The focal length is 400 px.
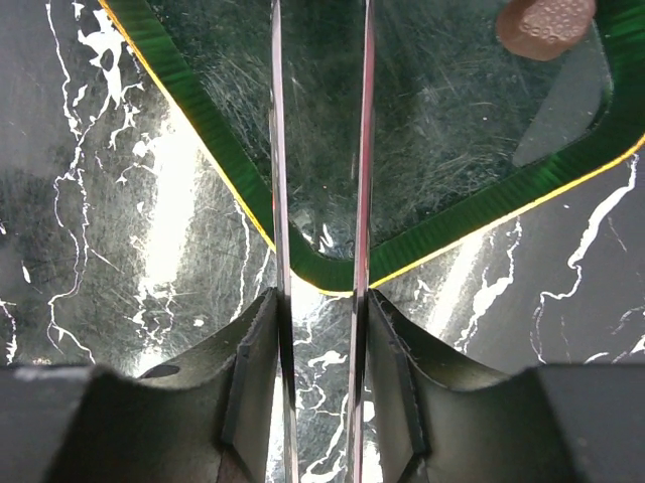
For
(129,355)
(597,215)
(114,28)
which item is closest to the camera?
(114,28)

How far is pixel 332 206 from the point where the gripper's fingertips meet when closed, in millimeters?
66

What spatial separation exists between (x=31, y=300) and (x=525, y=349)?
0.298m

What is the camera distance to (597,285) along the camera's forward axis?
0.720ft

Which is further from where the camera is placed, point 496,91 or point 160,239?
point 160,239

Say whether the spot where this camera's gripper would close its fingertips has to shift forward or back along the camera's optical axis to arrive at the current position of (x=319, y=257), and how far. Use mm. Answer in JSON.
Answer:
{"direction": "forward", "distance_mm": 62}

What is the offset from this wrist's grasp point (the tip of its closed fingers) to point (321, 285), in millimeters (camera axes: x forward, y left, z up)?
(50, 1, 0)

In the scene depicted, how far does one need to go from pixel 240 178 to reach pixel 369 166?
62mm

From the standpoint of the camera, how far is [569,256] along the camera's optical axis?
21.3cm

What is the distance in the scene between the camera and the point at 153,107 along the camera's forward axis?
189 millimetres

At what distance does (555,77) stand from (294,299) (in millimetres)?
170

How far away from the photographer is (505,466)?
0.041 meters

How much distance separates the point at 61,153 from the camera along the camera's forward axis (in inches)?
7.83

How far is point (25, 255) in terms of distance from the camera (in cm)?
22.1

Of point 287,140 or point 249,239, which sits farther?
point 249,239

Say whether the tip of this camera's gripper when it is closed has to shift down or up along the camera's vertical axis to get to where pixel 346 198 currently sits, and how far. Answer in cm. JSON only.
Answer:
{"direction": "up", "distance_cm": 4.3}

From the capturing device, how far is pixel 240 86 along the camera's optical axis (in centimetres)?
18.2

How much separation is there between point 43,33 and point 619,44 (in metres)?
0.254

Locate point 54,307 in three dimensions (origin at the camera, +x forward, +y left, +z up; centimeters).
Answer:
(23.4, 16.3, -3.7)

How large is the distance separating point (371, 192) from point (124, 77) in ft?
0.426

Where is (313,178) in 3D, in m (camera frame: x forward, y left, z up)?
(0.197, 0.006, 0.034)

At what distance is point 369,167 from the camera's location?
0.194 m

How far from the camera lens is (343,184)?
198 mm

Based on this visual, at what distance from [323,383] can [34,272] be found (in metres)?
0.184

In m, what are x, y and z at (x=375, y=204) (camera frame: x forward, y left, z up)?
(0.201, -0.025, 0.021)

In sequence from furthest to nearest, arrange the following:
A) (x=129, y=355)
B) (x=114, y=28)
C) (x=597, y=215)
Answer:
(x=129, y=355)
(x=597, y=215)
(x=114, y=28)

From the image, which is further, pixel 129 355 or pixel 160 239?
pixel 129 355
